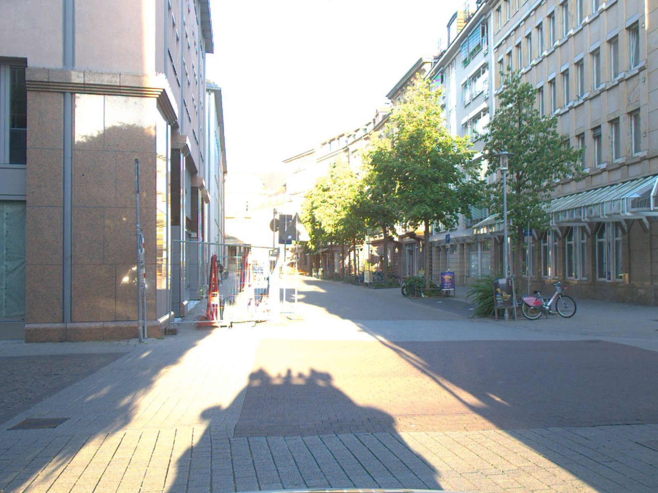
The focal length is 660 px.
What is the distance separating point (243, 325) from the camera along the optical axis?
55.8ft

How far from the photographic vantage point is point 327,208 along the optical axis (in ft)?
208

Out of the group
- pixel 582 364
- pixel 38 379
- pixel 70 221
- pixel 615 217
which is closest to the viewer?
pixel 38 379

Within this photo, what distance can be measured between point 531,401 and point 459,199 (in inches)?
1081

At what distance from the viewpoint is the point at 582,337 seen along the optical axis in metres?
15.0

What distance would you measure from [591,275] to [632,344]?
15.0 m

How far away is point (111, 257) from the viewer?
46.4 feet

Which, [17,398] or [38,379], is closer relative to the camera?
[17,398]

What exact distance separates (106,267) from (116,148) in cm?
245

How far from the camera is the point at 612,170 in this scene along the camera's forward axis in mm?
25872

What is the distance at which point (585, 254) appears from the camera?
2895 centimetres

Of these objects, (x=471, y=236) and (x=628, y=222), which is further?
(x=471, y=236)

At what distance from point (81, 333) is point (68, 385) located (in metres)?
4.96

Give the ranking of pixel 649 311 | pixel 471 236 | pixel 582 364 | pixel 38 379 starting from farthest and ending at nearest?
pixel 471 236, pixel 649 311, pixel 582 364, pixel 38 379

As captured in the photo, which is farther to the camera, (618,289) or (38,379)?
(618,289)

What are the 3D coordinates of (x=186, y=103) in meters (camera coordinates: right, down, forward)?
(-5.00, -4.77, 23.21)

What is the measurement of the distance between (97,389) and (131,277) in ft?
18.2

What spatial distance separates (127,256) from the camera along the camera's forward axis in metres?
14.2

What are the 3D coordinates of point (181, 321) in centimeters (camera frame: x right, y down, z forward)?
(-413, 199, 1855)

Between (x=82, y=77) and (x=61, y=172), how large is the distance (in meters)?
1.95

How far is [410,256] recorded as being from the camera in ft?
206

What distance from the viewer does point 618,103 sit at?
997 inches

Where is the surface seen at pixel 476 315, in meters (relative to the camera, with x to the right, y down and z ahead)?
(4.99, 2.22, 22.49)
